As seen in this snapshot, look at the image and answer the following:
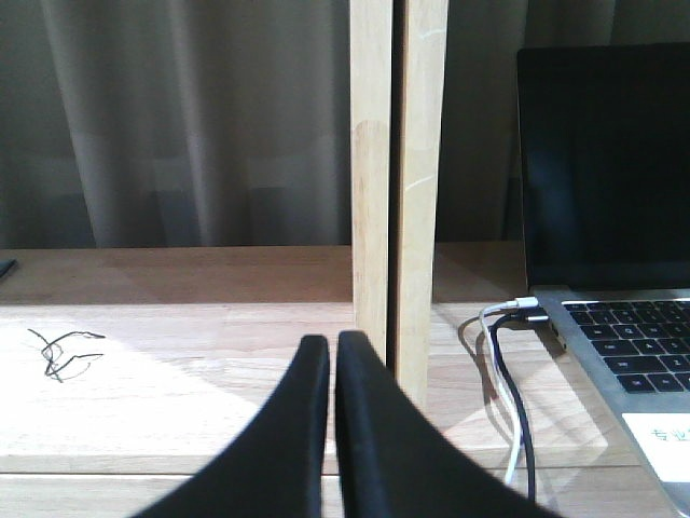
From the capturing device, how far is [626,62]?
1.587ft

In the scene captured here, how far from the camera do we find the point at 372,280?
27.8cm

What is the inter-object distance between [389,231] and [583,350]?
20.5 cm

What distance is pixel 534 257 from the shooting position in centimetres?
47.7

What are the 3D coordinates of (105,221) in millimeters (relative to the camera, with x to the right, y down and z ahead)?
(-277, -20, 657)

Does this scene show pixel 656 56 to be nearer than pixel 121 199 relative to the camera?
Yes

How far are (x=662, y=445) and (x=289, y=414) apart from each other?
1.038 ft

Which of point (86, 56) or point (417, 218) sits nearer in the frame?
point (417, 218)

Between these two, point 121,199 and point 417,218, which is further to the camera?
point 121,199

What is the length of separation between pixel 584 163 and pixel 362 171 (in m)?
0.310

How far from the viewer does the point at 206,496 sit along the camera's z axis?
0.062m

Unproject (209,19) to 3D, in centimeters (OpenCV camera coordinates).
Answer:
(-13.2, -23.5, 57.9)

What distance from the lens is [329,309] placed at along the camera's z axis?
0.475 metres

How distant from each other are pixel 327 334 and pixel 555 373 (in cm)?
17.4

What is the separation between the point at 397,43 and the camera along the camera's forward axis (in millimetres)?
245

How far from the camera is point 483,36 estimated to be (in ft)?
1.883

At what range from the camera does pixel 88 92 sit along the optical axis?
60.1 cm

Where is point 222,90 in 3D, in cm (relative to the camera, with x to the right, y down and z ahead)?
(-12.4, -16.8, 60.8)

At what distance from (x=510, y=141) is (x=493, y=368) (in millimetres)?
322

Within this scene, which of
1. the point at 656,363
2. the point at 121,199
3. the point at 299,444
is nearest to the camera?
the point at 299,444

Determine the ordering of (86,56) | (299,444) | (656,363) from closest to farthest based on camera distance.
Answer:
(299,444), (656,363), (86,56)

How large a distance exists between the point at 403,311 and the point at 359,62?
0.133 m

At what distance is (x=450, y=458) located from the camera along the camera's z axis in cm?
7.1
